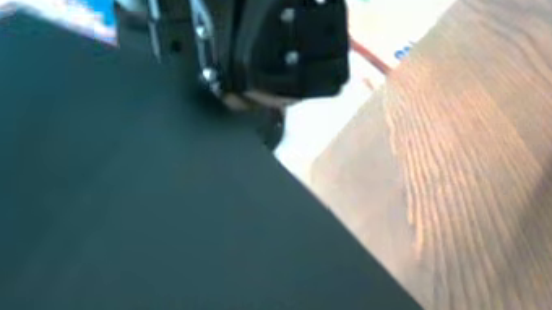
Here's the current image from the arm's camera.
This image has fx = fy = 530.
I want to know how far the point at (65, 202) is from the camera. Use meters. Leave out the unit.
0.15
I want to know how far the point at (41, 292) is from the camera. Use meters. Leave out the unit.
0.12
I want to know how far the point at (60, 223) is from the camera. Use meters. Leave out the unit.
0.14
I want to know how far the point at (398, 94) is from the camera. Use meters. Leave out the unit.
0.81
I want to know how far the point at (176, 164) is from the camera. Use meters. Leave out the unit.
0.20
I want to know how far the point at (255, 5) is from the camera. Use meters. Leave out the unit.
0.24
